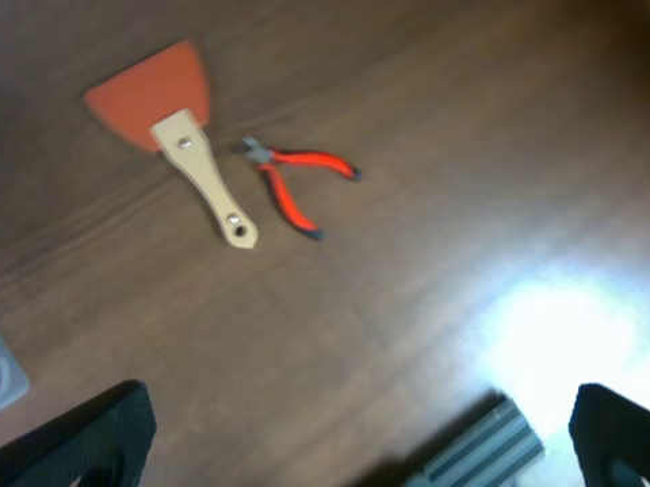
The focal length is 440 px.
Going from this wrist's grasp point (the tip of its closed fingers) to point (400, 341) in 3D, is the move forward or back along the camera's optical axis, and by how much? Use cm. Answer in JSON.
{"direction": "forward", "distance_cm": 30.2}

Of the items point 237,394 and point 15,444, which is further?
point 237,394

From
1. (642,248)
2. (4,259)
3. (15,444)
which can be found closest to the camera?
(15,444)

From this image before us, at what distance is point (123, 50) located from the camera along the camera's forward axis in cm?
39.8

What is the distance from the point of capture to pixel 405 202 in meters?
0.404

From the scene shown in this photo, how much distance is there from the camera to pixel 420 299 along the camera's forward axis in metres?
0.400

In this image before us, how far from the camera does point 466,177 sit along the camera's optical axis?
408mm

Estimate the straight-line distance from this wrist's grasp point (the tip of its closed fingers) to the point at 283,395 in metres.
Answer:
0.314

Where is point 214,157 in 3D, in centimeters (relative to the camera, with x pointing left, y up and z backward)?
(9.7, 7.6, -39.7)

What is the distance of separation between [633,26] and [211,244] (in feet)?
1.551

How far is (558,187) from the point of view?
41.2 centimetres

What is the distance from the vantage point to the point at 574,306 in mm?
407

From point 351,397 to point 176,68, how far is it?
32.5 centimetres

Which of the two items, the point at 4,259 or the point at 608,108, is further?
the point at 608,108

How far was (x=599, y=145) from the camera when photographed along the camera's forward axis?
1.366 feet

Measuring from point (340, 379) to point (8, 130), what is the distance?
35.6 centimetres

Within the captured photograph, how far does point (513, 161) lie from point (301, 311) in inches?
9.73

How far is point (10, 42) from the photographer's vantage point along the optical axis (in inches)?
15.50

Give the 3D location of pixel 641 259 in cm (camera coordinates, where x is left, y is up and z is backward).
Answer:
(-31.5, -1.6, -41.3)

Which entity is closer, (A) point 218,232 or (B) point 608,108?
(A) point 218,232

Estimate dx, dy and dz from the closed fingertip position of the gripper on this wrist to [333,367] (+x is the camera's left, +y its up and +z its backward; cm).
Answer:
(-0.1, -7.6, -29.8)

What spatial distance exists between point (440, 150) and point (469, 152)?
0.028m

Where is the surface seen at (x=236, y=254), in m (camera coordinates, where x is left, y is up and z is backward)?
(0.077, -0.010, -0.393)

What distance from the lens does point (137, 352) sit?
15.18 inches

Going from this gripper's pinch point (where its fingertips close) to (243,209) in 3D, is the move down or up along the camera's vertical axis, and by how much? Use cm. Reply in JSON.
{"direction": "up", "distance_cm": 6.5}

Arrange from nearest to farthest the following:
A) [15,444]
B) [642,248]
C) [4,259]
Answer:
[15,444], [4,259], [642,248]

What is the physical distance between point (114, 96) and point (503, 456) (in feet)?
1.505
